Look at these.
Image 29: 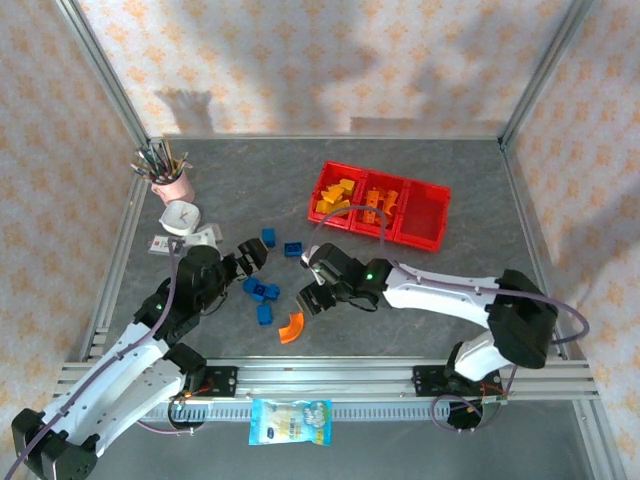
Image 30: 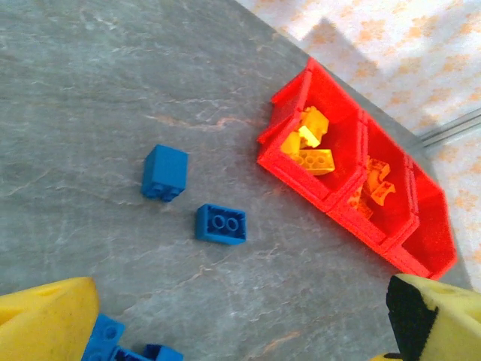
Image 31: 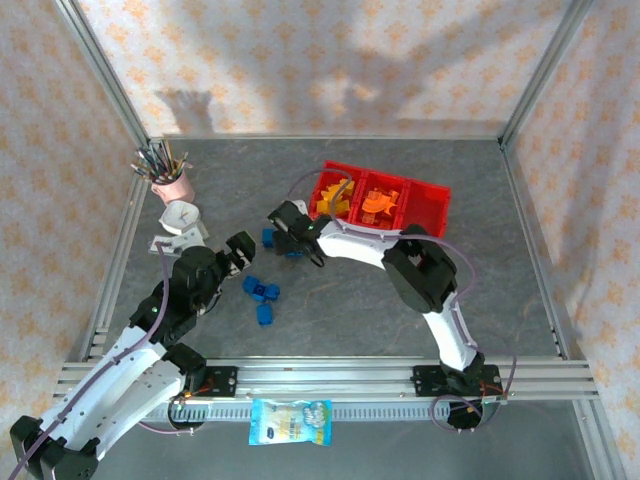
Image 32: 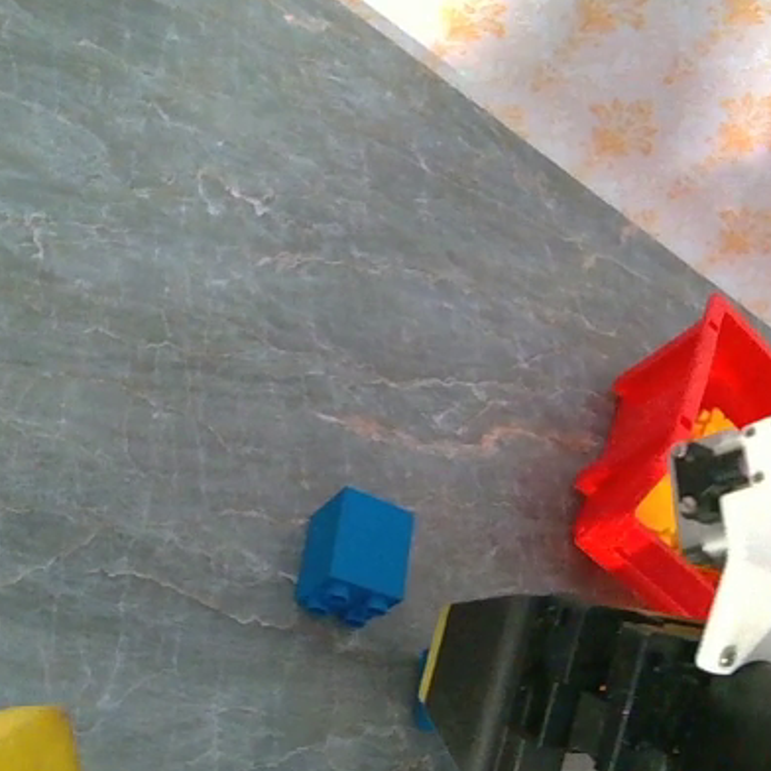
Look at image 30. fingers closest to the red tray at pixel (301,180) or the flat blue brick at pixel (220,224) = flat blue brick
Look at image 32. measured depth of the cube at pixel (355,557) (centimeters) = 28.7
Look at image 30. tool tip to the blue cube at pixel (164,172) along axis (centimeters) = 17.0
